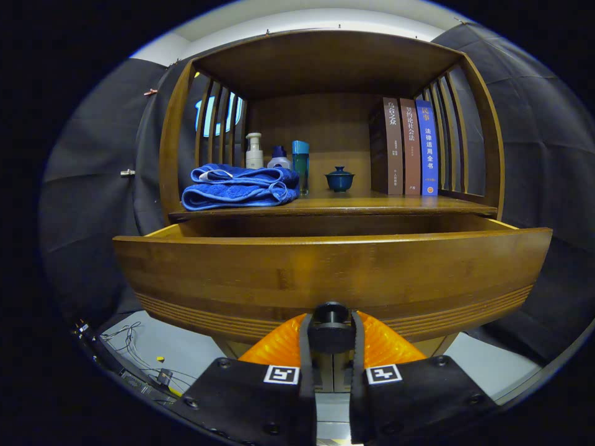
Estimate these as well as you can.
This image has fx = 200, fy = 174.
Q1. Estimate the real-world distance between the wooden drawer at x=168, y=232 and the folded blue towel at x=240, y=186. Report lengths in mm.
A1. ~136 millimetres

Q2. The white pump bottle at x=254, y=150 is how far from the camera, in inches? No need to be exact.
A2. ~18 inches

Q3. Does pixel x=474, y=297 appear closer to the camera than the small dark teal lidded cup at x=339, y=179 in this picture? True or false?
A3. true

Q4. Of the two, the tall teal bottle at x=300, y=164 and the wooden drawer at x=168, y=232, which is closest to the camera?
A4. the wooden drawer

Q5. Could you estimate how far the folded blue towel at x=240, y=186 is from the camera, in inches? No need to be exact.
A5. ~12 inches

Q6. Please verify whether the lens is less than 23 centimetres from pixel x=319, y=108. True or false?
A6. false

